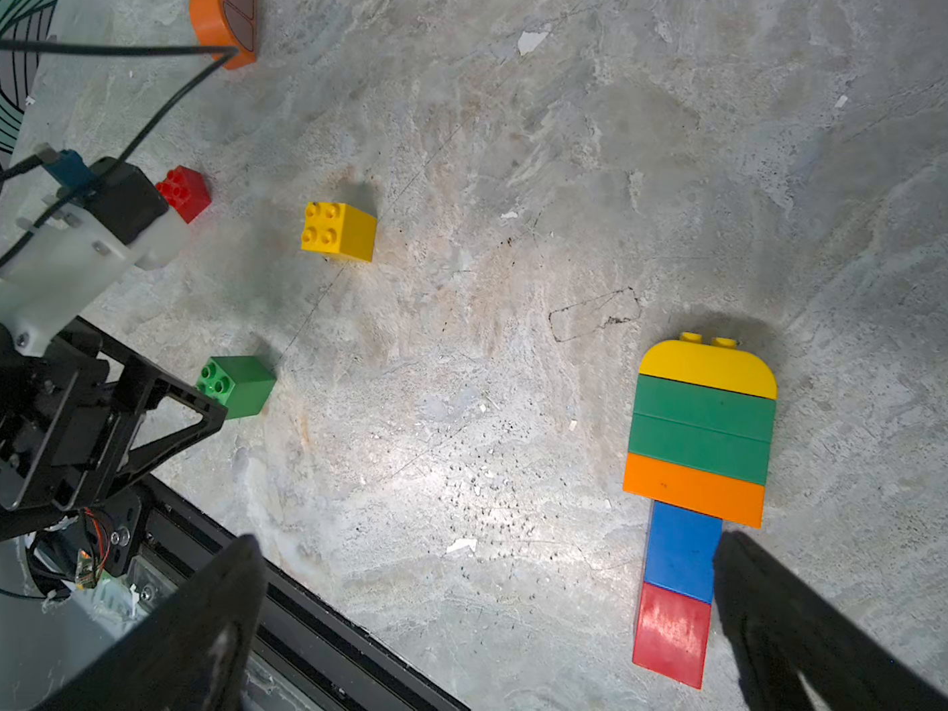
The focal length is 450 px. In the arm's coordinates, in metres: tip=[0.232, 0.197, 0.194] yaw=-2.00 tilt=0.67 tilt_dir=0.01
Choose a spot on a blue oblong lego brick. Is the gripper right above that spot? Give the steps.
Blue oblong lego brick: at (681, 533)
Where the gripper would land: (584, 436)
Gap right in the image ≈ 0.049 m
Gap up in the image ≈ -0.038 m
Image right, in the arm's axes = (cos(yaw), sin(yaw)) = (cos(-2.00), sin(-2.00)) = (-0.416, -0.909)
Image up, in the arm's axes = (-sin(yaw), cos(yaw)) = (0.909, -0.416)
Move = gap right · image right + gap up · image up = 0.049 · (-0.416, -0.909) + (-0.038) · (0.909, -0.416) = (-0.055, -0.029) m
Goal = tip + move = (0.232, 0.197) + (-0.055, -0.029) = (0.177, 0.168) m
Distance to move = √((-0.055)² + (-0.029)²) = 0.062 m
Lined up (within 0.02 m)? 0.062 ≥ 0.02, so no
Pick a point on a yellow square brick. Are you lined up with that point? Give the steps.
Yellow square brick: at (337, 226)
Where the gripper would land: (584, 436)
Gap right in the image ≈ -0.158 m
Gap up in the image ≈ 0.128 m
Image right, in the arm's axes = (cos(yaw), sin(yaw)) = (cos(-2.00), sin(-2.00)) = (-0.416, -0.909)
Image up, in the arm's axes = (-sin(yaw), cos(yaw)) = (0.909, -0.416)
Move = gap right · image right + gap up · image up = -0.158 · (-0.416, -0.909) + 0.128 · (0.909, -0.416) = (0.182, 0.090) m
Goal = tip + move = (0.232, 0.197) + (0.182, 0.090) = (0.414, 0.287) m
Distance to move = √(0.182² + 0.090²) = 0.203 m
Lined up (within 0.02 m)? 0.203 ≥ 0.02, so no
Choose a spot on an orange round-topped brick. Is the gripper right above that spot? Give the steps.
Orange round-topped brick: at (221, 5)
Where the gripper would land: (584, 436)
Gap right in the image ≈ -0.276 m
Gap up in the image ≈ 0.309 m
Image right, in the arm's axes = (cos(yaw), sin(yaw)) = (cos(-2.00), sin(-2.00)) = (-0.416, -0.909)
Image up, in the arm's axes = (-sin(yaw), cos(yaw)) = (0.909, -0.416)
Move = gap right · image right + gap up · image up = -0.276 · (-0.416, -0.909) + 0.309 · (0.909, -0.416) = (0.396, 0.122) m
Goal = tip + move = (0.232, 0.197) + (0.396, 0.122) = (0.628, 0.319) m
Distance to move = √(0.396² + 0.122²) = 0.414 m
Lined up (within 0.02 m)? 0.414 ≥ 0.02, so no
